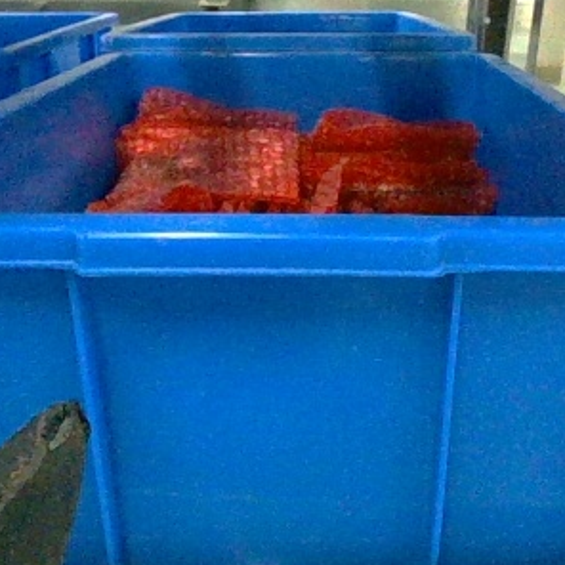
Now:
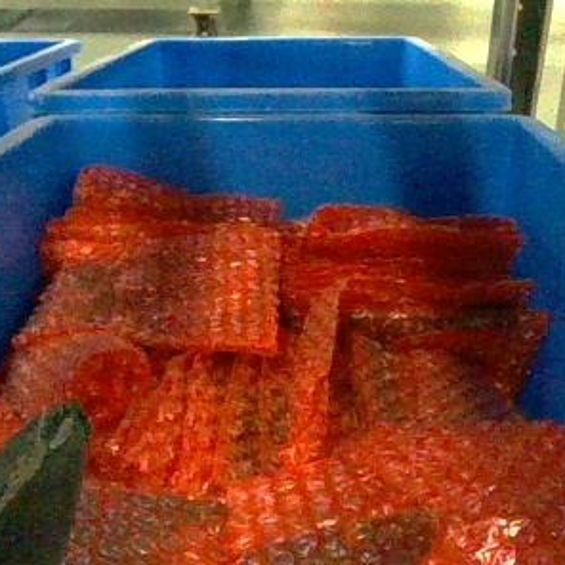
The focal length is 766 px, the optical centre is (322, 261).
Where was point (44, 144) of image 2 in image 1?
[116, 70]
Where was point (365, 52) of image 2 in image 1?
[363, 21]
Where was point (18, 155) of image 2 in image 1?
[103, 72]
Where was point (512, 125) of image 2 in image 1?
[476, 59]
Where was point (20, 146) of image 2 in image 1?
[98, 70]
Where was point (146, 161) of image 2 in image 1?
[193, 85]
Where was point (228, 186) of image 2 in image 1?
[257, 103]
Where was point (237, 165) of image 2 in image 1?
[263, 91]
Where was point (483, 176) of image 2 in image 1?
[454, 101]
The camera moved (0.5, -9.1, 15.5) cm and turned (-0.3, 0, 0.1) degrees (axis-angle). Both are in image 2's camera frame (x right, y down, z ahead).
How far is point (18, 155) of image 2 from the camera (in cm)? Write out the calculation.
Same point in image 1: (103, 72)
Lens distortion: small
With the camera's turn undone = (103, 72) rotated by (0.3, 0, -0.1) degrees = (102, 68)
Shift in y = 68 - 155 = -87 px
Pixels from centre = 68 - 261 = -193 px
Depth = (focal length · move down - pixels from centre · move ahead) / shift = (766 · (-9.1) - (-193) · 15.5) / (-87) = (-6970.6 - (-2991.5)) / (-87) = -3979.1 / (-87) = 45.7 cm
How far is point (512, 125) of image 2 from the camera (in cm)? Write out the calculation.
Same point in image 1: (476, 59)
Lens distortion: small
With the camera's turn undone = (476, 59) rotated by (0.3, 0, -0.1) degrees = (476, 54)
Shift in y = 54 - 125 = -71 px
Pixels from centre = 54 - 261 = -207 px
Depth = (focal length · move down - pixels from centre · move ahead) / shift = (766 · (-9.1) - (-207) · 15.5) / (-71) = (-6970.6 - (-3208.5)) / (-71) = -3762.1 / (-71) = 53.0 cm
